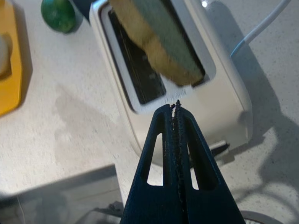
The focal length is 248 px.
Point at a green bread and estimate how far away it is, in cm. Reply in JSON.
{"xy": [162, 37], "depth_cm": 22.6}
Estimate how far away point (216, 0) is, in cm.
42.8
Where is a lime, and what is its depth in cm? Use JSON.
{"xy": [58, 12], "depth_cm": 48.3}
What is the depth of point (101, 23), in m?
0.290
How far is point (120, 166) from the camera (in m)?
0.433
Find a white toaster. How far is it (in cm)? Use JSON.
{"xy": [227, 102], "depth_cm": 22.8}
